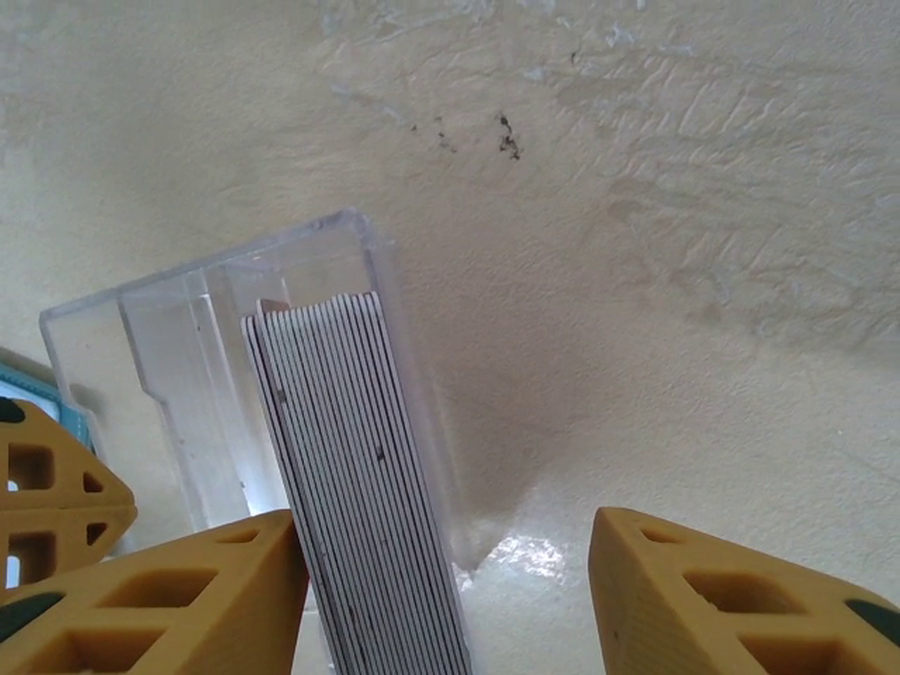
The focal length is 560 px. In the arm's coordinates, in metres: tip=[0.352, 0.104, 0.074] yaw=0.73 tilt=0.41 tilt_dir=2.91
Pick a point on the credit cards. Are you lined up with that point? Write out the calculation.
Credit cards: pixel (367, 464)
Where the gripper would land: (450, 533)
Gap right in the image ≈ -0.007 m
Gap up in the image ≈ 0.017 m
Image right, in the arm's axes = (cos(yaw), sin(yaw)) = (cos(0.73), sin(0.73)) = (0.745, 0.667)
Image up, in the arm's axes = (-sin(yaw), cos(yaw)) = (-0.667, 0.745)
Move = gap right × image right + gap up × image up = -0.007 × (0.745, 0.667) + 0.017 × (-0.667, 0.745) = (-0.017, 0.008) m
New position = tip + move = (0.352, 0.104) + (-0.017, 0.008) = (0.335, 0.112) m
Distance to move = √((-0.017)² + 0.008²) = 0.019 m
Lined up (within 0.02 m)? 0.019 < 0.02, so yes
